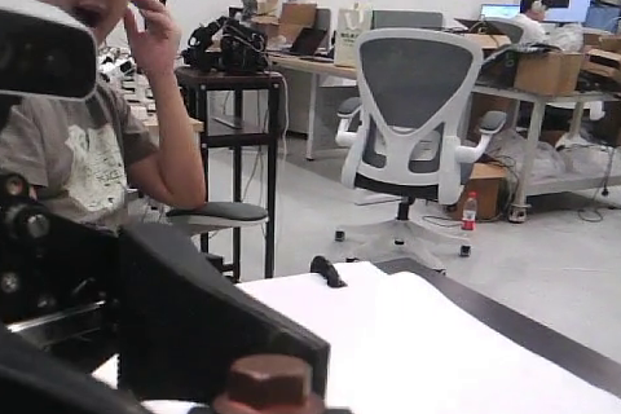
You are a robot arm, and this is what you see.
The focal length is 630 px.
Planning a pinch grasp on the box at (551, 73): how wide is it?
188 mm
